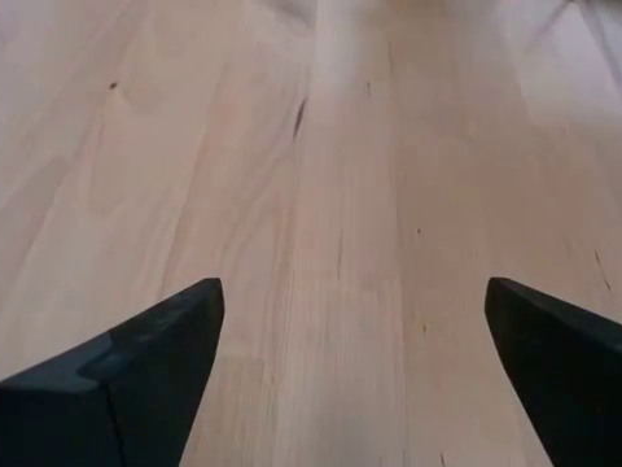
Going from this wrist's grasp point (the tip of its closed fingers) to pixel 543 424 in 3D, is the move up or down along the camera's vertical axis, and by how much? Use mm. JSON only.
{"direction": "down", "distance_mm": 20}

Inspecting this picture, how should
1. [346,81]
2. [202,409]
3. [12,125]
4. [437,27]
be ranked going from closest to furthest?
[202,409], [12,125], [346,81], [437,27]

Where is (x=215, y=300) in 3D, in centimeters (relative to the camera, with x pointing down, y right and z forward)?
(1.6, -2.3, 10.2)

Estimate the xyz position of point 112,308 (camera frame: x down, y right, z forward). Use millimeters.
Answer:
(26, -68, 145)

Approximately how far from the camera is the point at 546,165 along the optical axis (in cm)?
24.7

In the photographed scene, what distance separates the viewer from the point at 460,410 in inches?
6.20

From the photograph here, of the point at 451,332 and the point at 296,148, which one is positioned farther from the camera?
the point at 296,148

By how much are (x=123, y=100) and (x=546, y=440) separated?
0.654 ft

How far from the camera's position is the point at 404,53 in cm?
26.9

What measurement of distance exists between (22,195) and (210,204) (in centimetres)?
6.9

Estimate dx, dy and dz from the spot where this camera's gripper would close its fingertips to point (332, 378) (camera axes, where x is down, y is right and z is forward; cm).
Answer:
(3.3, -0.3, 4.3)

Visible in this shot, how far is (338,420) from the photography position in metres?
0.145

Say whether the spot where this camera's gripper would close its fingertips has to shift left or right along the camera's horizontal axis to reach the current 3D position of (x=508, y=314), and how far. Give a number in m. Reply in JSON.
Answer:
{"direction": "right", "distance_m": 0.034}

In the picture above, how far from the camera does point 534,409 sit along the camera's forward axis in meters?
0.087

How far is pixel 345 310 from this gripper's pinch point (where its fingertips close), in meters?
0.059

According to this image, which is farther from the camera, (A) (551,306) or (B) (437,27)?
(B) (437,27)

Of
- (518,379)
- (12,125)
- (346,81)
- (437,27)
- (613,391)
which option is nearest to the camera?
(613,391)

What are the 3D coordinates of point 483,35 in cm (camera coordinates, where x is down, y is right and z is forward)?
(-14.6, 12.7, 30.8)

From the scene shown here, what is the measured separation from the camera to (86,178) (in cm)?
16.7

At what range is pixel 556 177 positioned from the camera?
244 mm

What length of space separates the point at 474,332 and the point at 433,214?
59 millimetres

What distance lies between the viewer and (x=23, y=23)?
0.659 ft

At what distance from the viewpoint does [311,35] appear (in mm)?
253

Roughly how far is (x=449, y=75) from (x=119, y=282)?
0.228 m

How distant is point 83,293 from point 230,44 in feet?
0.506

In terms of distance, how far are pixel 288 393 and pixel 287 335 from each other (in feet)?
0.067

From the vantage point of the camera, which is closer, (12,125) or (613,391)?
(613,391)
